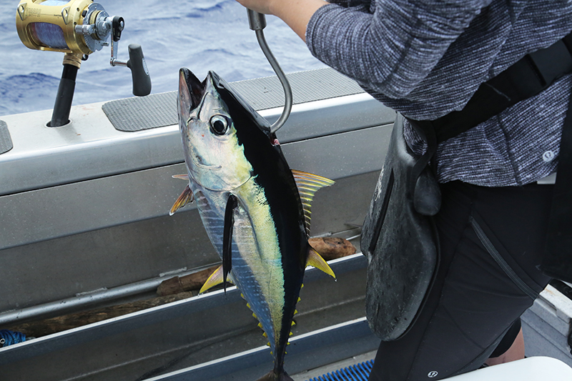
### Depth to the point at <257, 185>, please. Use cm. Tell me briefly.
From the lens, the point at <257, 185> is about 116.3cm away.

### Give me the depth of the black fighting belt pad seen at <400, 241>. Use cm. Answer in a sentence.
The photo places the black fighting belt pad seen at <400, 241> at a depth of 117.6cm.

### Could you check which is nearer to the camera, the point at <532, 251> or the point at <444, 16>? Answer in a sentence.
Out of the point at <532, 251> and the point at <444, 16>, closest to the camera is the point at <444, 16>.

### Estimate depth: the point at <391, 4>. Use cm. Answer in a sentence.
The distance between the lens and the point at <391, 4> is 84.5cm.

